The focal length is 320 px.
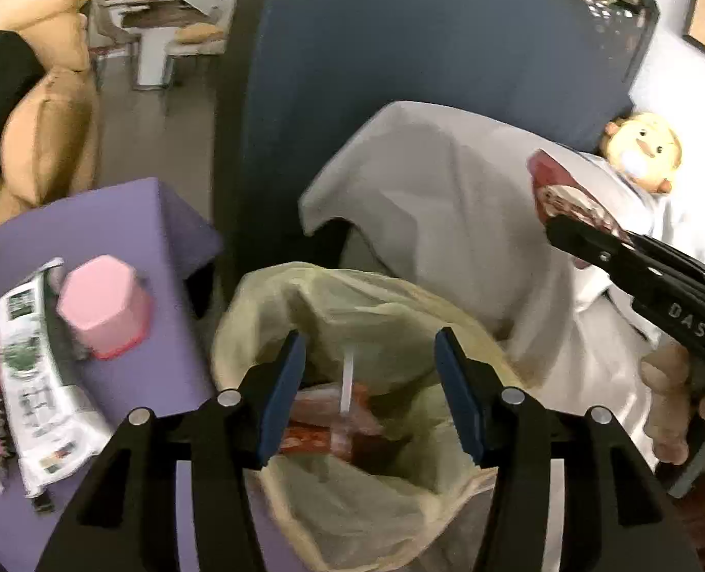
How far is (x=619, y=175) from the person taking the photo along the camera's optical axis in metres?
0.498

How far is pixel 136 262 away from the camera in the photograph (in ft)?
0.710

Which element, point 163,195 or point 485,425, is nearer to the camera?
point 485,425

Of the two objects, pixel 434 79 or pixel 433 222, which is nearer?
pixel 433 222

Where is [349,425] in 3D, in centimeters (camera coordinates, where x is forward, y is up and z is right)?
(26.9, -12.8, -0.4)

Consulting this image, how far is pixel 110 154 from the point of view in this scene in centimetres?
120.3

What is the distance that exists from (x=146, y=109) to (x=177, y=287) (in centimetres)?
222.2

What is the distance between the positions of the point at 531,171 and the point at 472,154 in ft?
0.350

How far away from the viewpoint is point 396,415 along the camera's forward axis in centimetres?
28.9

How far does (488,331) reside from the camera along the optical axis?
0.826 ft

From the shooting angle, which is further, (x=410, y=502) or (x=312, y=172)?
(x=312, y=172)

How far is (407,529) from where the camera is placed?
157 mm

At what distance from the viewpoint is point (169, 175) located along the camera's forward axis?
1.201 m

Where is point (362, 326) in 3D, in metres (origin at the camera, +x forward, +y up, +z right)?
(0.276, -0.036, 0.009)

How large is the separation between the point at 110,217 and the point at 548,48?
64.5 cm

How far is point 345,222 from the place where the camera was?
450mm

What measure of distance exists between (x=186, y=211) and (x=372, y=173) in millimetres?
241

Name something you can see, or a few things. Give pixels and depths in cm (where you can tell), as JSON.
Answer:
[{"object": "white draped cloth", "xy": [448, 181], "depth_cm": 26.9}, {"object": "thin white stick", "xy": [346, 380]}, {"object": "dark blue panel", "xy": [422, 38], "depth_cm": 27.0}]
